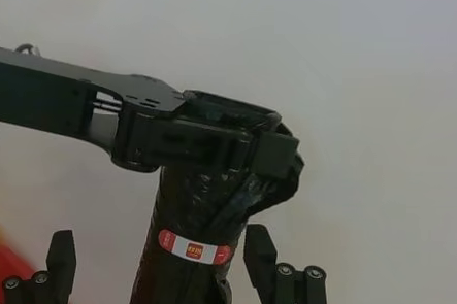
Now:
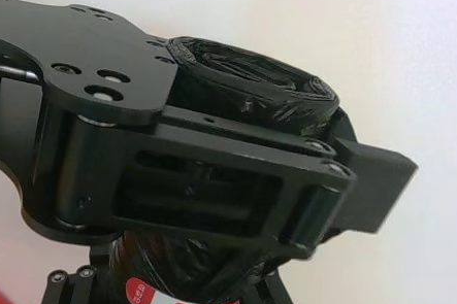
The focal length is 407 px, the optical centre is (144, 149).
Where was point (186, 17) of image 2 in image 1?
[209, 85]
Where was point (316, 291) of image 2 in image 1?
hidden
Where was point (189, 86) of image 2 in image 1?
[191, 115]
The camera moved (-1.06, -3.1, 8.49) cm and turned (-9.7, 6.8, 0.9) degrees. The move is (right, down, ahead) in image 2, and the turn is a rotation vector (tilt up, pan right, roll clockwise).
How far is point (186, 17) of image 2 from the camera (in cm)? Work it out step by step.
Match in image 1: (209, 85)
Lens distortion: small
Without the rotation = (209, 85) rotated by (9.7, -6.8, -0.9) degrees = (160, 12)
Parallax in x = 160 - 186 = -26 px
Pixels from centre = 160 - 144 = 16 px
Depth = (focal length × move right - pixels from centre × move ahead) / parallax = (407 × (-1.06) - 16 × 8.49) / (-26) = (-431.42 - 135.84) / (-26) = -567.26 / (-26) = 21.8 cm
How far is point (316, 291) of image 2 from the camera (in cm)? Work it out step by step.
Match in image 1: hidden, so can't triangulate
Estimated depth ≈ 23.7 cm
